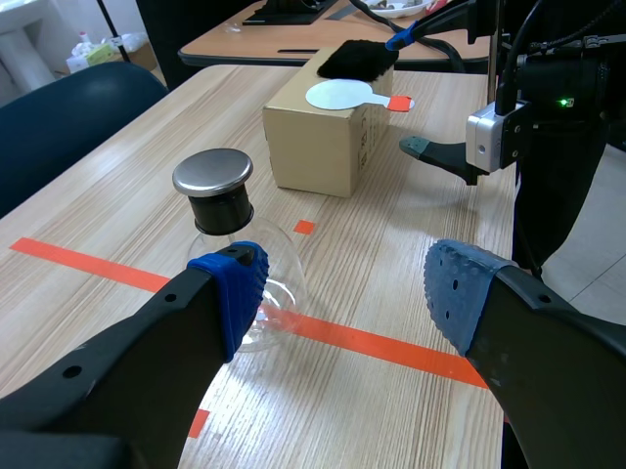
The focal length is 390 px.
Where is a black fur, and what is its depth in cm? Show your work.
Pixel: (364, 61)
Edge pixels: (329, 58), (393, 63)
Size in the image = √((393 − 329)² + (63 − 58)²) = 64 px
Physical size ≈ 7.5 cm
Depth = focal length × physical size / size in the image = 390 × 7.5 / 64 = 45.7 cm
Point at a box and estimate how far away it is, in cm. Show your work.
Pixel: (323, 149)
Edge pixels: (279, 91), (362, 172)
Size in the image = √((362 − 279)² + (172 − 91)²) = 116 px
Physical size ≈ 13.0 cm
Depth = focal length × physical size / size in the image = 390 × 13.0 / 116 = 43.7 cm
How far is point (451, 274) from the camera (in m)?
0.122
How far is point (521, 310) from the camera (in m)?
0.092
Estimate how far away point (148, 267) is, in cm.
40.2
